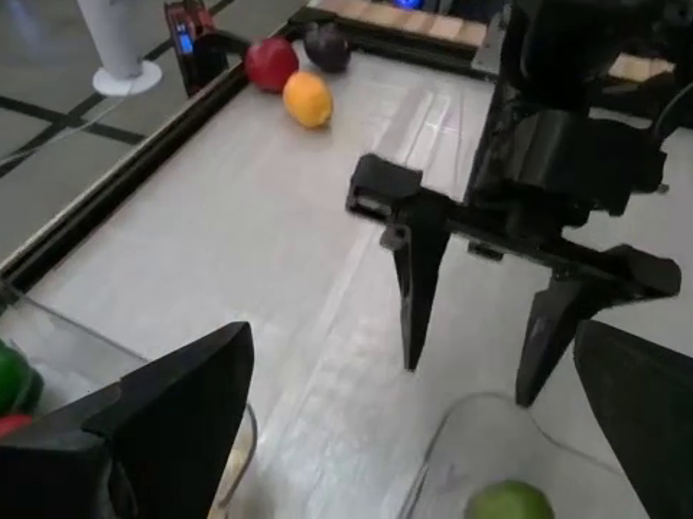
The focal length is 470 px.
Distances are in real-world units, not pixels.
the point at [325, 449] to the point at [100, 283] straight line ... 24.9 centimetres
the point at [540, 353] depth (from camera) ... 24.1 centimetres
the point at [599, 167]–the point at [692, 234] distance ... 40.2 centimetres
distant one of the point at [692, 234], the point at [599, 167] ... the point at [692, 234]
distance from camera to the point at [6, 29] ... 247.5 centimetres
